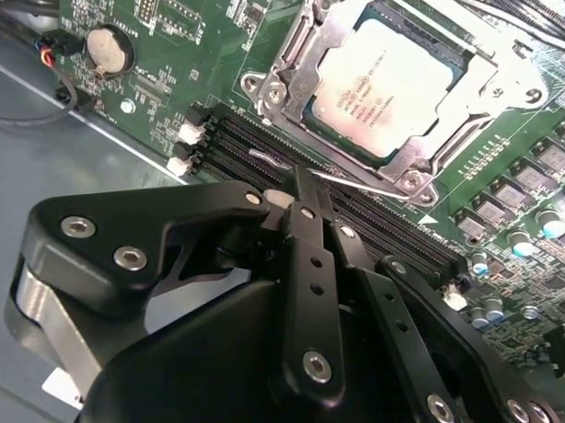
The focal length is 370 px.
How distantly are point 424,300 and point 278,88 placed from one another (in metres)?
0.100

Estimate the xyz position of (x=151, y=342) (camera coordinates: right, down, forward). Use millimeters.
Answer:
(-23, 23, 64)

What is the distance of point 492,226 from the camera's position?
0.545 feet

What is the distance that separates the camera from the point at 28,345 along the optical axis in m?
0.081

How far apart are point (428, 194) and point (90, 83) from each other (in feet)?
0.584

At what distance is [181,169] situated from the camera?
0.584 ft

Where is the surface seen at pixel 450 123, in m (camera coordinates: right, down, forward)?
(0.065, -0.034, 0.140)

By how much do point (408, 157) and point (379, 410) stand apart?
0.352 ft

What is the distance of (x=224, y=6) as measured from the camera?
146mm

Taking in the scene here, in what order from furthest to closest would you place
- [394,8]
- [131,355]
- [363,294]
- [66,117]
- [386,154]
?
[66,117]
[386,154]
[394,8]
[363,294]
[131,355]

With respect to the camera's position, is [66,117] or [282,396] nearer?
[282,396]

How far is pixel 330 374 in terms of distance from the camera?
0.066 meters

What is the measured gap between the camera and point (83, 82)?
187mm

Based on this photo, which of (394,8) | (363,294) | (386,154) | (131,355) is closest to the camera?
(131,355)

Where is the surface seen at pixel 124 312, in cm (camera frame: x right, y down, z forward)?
(-3.1, 2.0, 7.1)

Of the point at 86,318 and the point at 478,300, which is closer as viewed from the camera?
the point at 86,318

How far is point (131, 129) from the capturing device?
7.69 inches

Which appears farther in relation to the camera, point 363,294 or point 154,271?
point 363,294

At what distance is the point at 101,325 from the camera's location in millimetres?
69

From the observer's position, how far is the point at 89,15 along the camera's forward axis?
0.542ft

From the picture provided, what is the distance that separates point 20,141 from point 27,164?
0.015 meters

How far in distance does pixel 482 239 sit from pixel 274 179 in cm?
10.3
